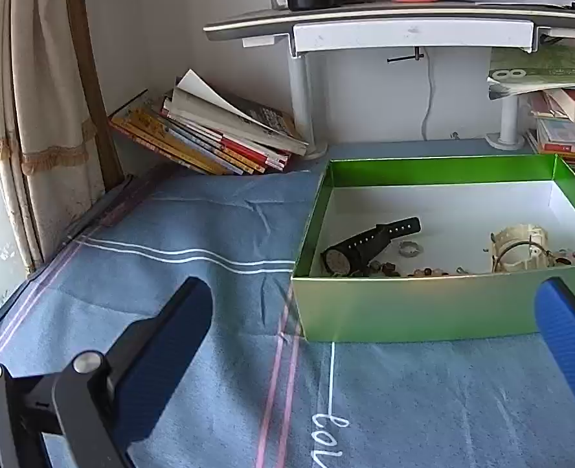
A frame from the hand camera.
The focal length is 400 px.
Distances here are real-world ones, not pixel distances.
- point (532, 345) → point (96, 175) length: 23.1 inches
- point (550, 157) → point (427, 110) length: 11.9 inches
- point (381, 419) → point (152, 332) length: 8.7 inches
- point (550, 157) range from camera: 14.9 inches
